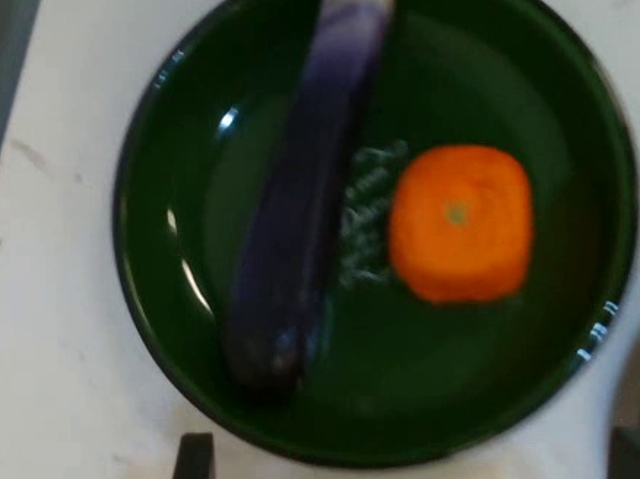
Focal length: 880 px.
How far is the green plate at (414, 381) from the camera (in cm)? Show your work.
True size: about 22.0 cm
Opposite edges: (115, 220), (636, 201)
Size in pixels = sqrt((636 - 115)^2 + (220 - 201)^2) = 521 px
Distance = focal length * true size / size in pixels = 880 * 22.0 / 521 = 37.2 cm
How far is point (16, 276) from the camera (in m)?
0.443
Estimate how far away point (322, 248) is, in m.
0.377
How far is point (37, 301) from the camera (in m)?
0.439
